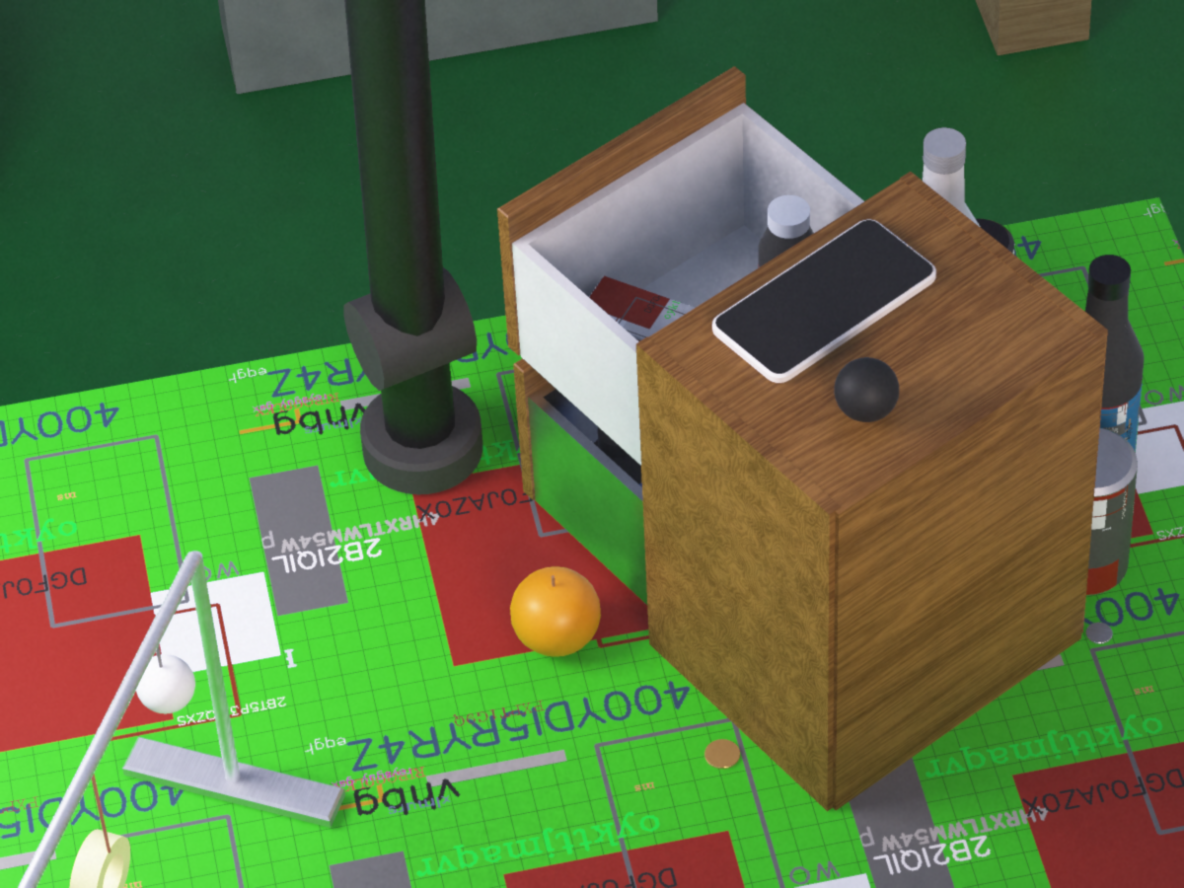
Find the real distance, not the image one, between the coin located at column 722, row 754 and the ball located at column 167, row 685. -> Best guess: 1.4 feet.
What is the true 3D distance from the phone located at column 824, row 300 to pixel column 843, row 392? -> It's about 0.4 feet.
4 feet — is the ball located at column 167, row 685 closer than that to the camera? -> no
